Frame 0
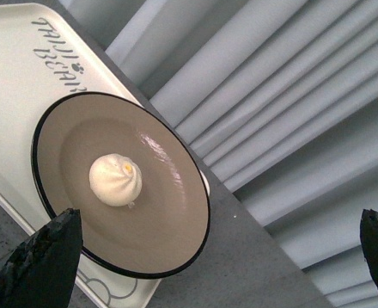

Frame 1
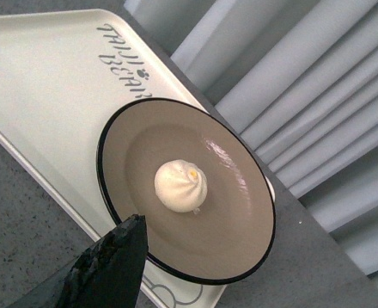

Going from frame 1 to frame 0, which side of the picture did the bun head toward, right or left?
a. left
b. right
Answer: a.
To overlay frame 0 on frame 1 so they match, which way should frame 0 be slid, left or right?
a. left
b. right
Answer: b.
